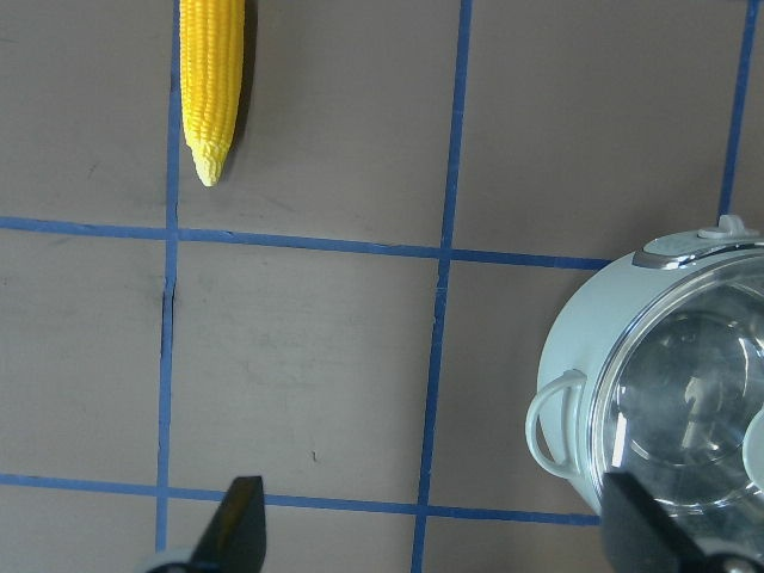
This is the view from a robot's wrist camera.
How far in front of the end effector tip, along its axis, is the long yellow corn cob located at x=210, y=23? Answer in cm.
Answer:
The fingertips would draw even with the long yellow corn cob located at x=210, y=23 after a forward move of 28.7 cm.
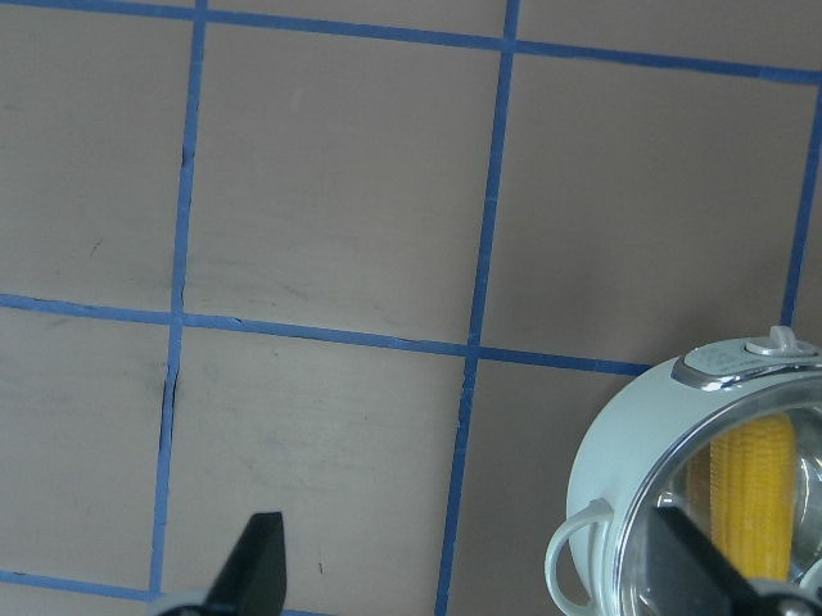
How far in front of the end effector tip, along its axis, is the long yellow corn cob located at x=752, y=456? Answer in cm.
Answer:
The fingertips would draw even with the long yellow corn cob located at x=752, y=456 after a forward move of 21.6 cm.
